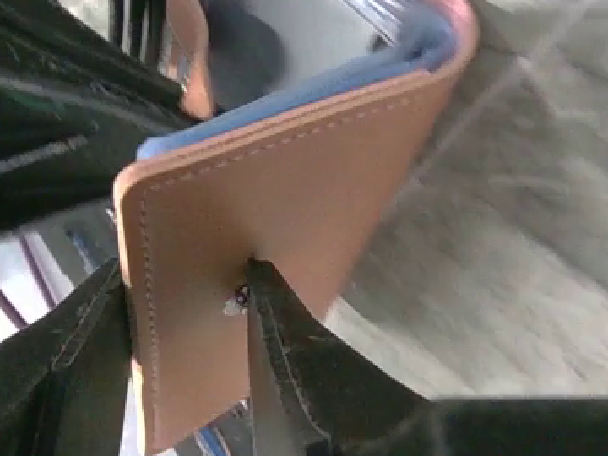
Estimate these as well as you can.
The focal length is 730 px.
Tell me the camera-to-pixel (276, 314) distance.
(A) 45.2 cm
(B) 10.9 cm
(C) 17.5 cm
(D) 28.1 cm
(B)

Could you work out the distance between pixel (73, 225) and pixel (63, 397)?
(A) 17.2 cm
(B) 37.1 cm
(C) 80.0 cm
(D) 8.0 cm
(B)

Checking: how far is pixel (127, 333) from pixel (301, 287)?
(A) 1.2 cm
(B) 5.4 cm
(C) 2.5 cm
(B)

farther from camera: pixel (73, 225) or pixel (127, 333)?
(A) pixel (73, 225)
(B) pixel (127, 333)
(A)

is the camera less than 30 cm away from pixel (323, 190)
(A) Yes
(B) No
(A)

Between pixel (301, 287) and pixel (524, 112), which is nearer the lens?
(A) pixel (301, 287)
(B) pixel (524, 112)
(B)

